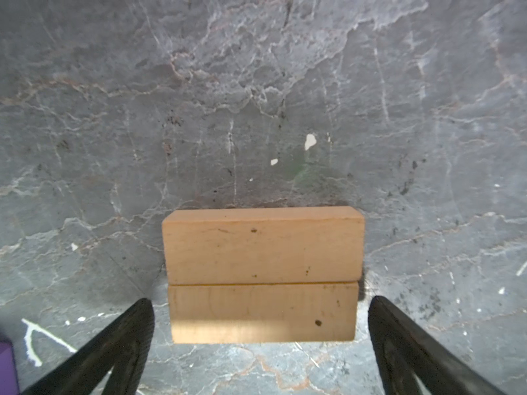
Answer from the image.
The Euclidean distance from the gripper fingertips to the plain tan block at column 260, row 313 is 0.3 in.
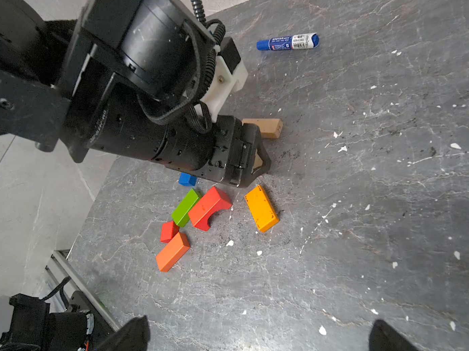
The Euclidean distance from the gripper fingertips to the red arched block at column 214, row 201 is 10.1 in.
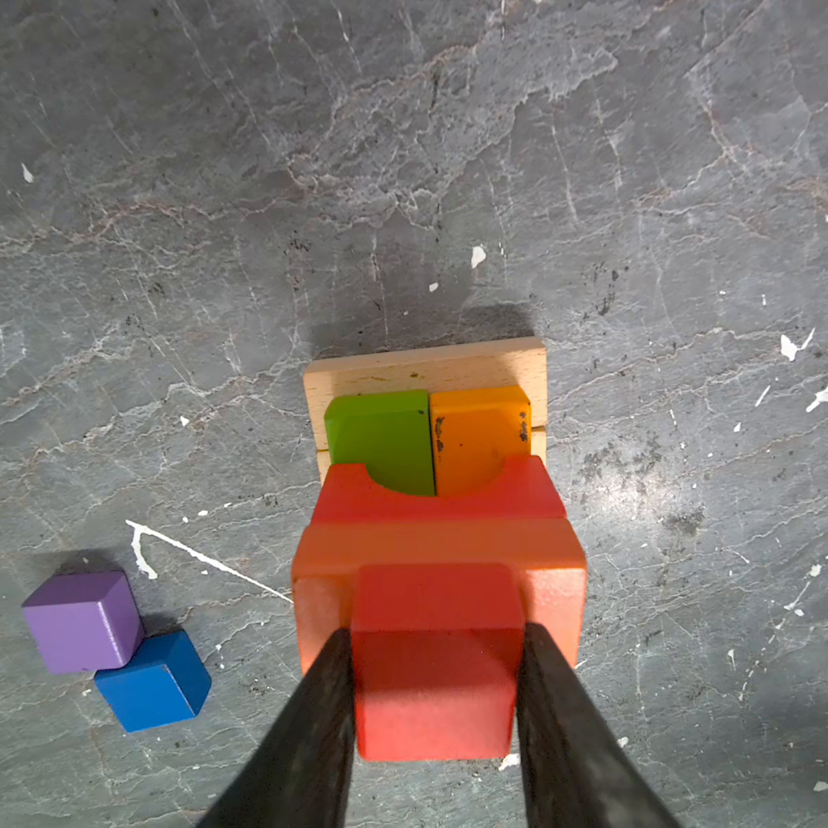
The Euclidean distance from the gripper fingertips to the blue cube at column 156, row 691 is 5.8 in.
